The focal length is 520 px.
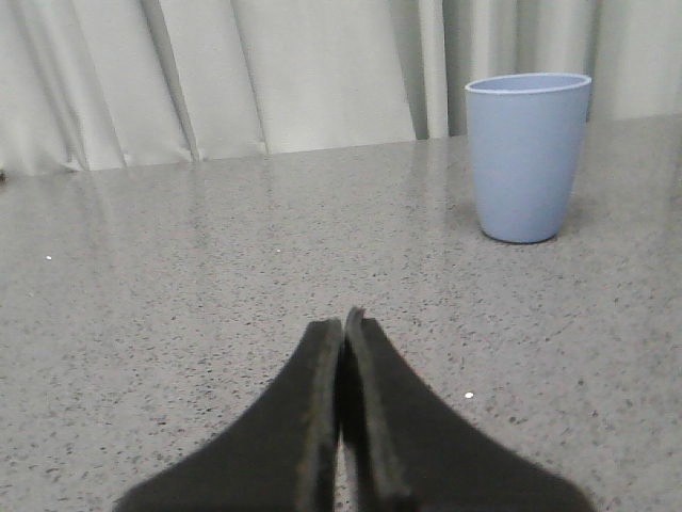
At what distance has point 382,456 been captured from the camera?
0.068 m

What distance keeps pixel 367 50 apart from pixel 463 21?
129 millimetres

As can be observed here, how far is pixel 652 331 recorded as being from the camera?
0.263 metres

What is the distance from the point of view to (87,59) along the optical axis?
2.060ft

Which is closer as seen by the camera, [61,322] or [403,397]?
[403,397]

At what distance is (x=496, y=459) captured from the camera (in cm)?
6.6

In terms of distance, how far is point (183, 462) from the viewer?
0.214ft

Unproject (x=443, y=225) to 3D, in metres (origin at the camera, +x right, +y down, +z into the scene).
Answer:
(0.080, -0.005, 0.412)

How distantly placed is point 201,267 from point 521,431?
0.814 feet

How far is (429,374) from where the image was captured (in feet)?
0.809

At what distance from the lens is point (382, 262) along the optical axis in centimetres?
36.0

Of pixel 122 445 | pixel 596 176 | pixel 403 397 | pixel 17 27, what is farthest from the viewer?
pixel 17 27

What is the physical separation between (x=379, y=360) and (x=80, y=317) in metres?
0.286

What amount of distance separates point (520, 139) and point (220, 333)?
21.6 centimetres

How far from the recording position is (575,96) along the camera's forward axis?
31.8cm

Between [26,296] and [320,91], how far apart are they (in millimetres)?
409

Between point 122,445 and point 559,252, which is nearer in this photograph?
point 122,445

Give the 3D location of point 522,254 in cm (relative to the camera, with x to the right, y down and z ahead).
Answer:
(12.2, 1.5, 35.3)

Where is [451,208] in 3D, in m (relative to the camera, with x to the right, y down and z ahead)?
(0.093, -0.020, 0.445)

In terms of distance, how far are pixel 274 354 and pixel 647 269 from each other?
23.0cm

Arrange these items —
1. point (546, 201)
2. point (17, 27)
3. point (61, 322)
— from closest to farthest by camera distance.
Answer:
point (61, 322), point (546, 201), point (17, 27)

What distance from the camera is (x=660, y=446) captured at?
7.81 inches
